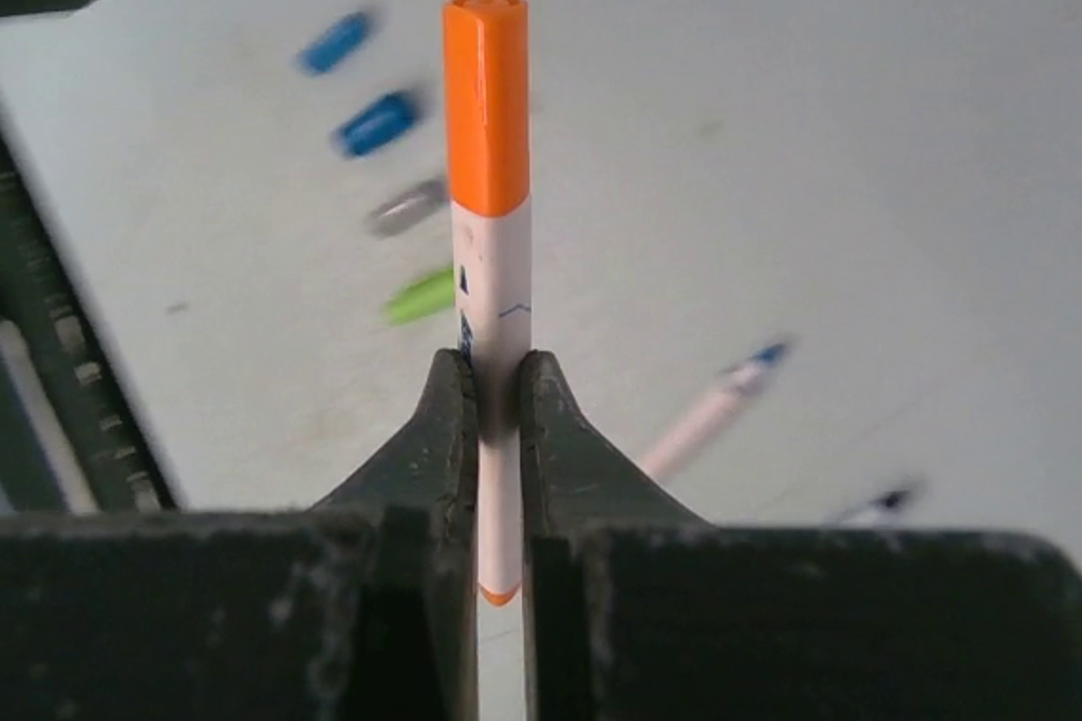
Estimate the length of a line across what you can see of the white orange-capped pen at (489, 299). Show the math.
Physical size: about 1.2 cm
Endpoints: (456, 300), (530, 298)
Apparent size = sqrt((530 - 456)^2 + (300 - 298)^2) = 74 px
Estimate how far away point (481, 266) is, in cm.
12.9
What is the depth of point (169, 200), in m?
0.401
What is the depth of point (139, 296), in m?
0.417
